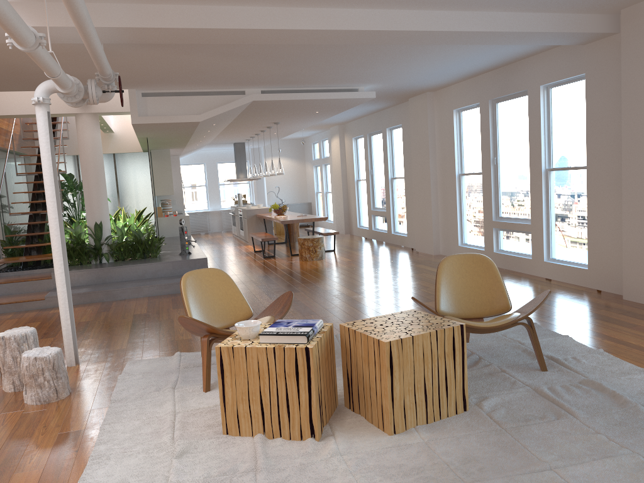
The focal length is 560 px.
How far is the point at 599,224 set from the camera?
19.6ft

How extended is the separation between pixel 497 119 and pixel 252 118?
164 inches

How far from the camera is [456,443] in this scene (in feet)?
9.30

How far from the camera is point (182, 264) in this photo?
806 centimetres

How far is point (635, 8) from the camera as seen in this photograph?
5.14 metres

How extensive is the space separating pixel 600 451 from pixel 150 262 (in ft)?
21.6

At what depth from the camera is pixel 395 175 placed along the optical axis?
11.3 metres

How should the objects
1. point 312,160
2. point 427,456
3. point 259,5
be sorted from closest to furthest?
point 427,456 → point 259,5 → point 312,160

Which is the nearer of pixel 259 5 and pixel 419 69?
pixel 259 5

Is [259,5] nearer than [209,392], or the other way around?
[209,392]

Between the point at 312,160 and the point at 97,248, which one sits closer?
the point at 97,248

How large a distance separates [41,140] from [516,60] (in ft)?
18.1

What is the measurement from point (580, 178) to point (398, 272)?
2771 mm

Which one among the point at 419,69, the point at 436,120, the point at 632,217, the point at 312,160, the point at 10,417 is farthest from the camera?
the point at 312,160

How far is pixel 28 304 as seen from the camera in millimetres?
6993

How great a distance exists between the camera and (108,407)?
11.9ft

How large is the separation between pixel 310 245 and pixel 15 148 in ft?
18.6

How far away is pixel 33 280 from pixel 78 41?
416 cm

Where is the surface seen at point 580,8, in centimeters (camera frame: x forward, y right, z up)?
(515, 238, 215)

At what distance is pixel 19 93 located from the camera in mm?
7836

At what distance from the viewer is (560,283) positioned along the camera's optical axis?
6541mm

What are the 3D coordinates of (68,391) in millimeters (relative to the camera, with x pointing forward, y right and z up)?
(3918, -1778, -1054)

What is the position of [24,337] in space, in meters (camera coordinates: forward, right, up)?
(4.07, -2.17, -0.70)
